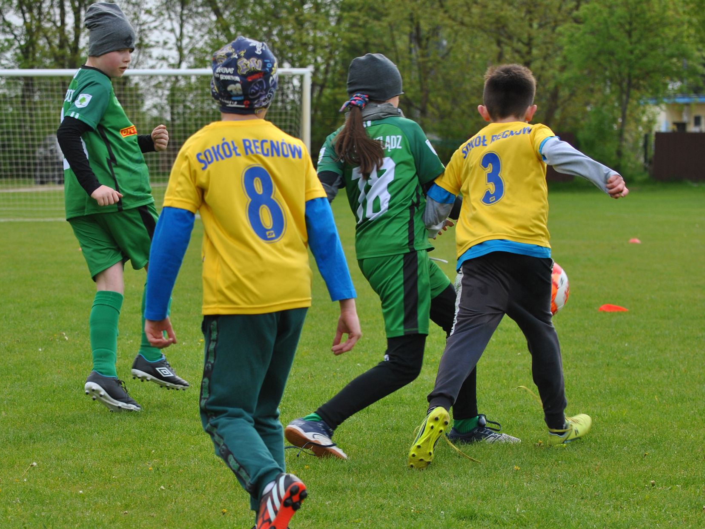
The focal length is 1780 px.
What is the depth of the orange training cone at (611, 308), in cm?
1670.3
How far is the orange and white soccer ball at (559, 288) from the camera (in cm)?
1064.1
